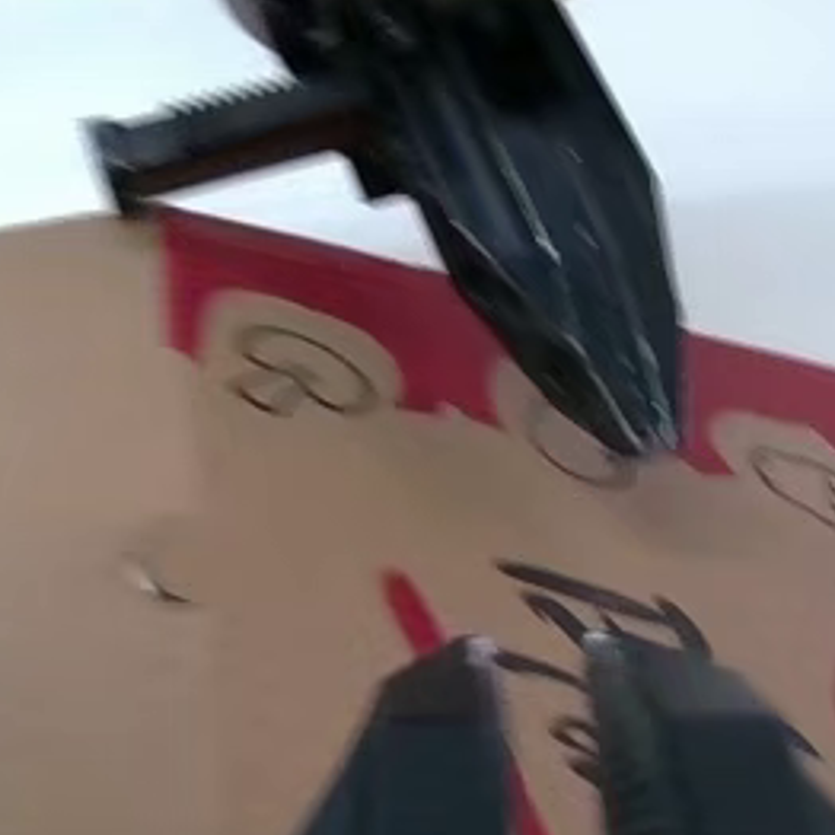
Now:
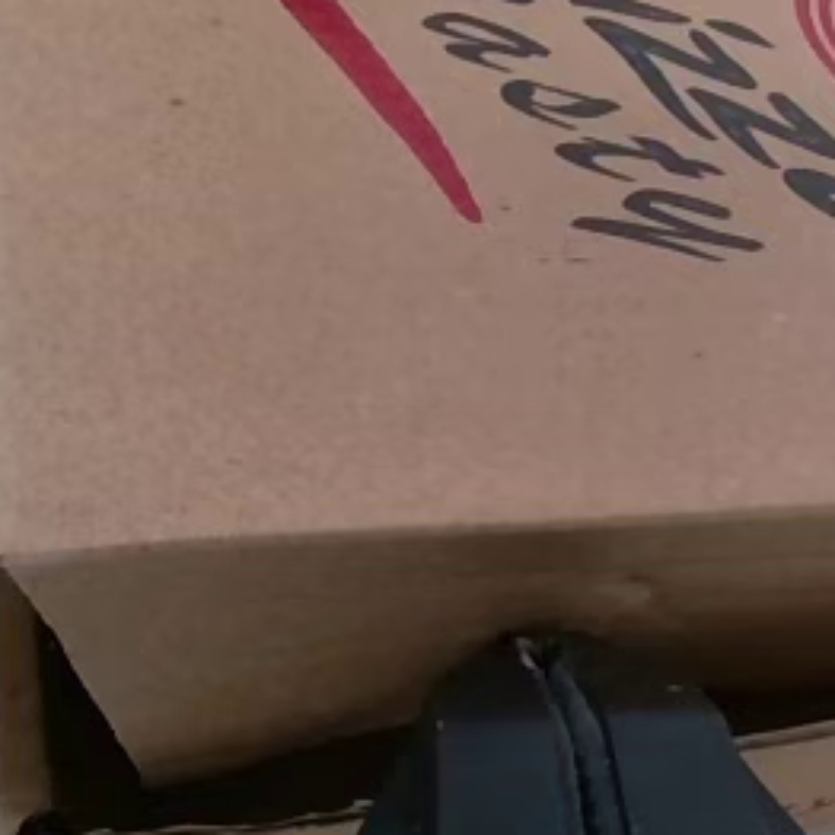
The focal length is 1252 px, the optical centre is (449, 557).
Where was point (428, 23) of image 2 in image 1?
[554, 731]
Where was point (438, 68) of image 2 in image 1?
[562, 798]
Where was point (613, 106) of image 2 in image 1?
out of view
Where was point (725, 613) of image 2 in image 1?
out of view
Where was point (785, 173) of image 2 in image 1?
out of view
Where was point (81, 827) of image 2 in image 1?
out of view
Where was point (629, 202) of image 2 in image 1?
out of view
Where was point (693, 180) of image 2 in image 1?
out of view
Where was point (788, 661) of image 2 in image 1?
out of view
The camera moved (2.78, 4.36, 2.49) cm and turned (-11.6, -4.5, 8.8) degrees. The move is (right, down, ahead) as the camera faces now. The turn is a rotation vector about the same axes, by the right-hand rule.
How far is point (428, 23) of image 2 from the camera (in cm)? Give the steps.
In image 1: (554, 731)
Lens distortion: small
With the camera's turn undone = (554, 731) rotated by (11.6, 4.5, -8.8) degrees = (659, 452)
Disparity in y = 452 - 23 = 429 px
Pixels from centre = 452 - 557 = -105 px
Depth = (focal length * move down - pixels from centre * move ahead) / disparity = (1252 * 4.36 - (-105) * 2.49) / 429 = (5458.72 - (-261.45)) / 429 = 5720.17 / 429 = 13.3 cm
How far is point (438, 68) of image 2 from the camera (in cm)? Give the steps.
In image 1: (562, 798)
Lens distortion: small
With the camera's turn undone = (562, 798) rotated by (11.6, 4.5, -8.8) degrees = (675, 516)
Disparity in y = 516 - 68 = 448 px
Pixels from centre = 516 - 557 = -41 px
Depth = (focal length * move down - pixels from centre * move ahead) / disparity = (1252 * 4.36 - (-41) * 2.49) / 448 = (5458.72 - (-102.09)) / 448 = 5560.81 / 448 = 12.4 cm
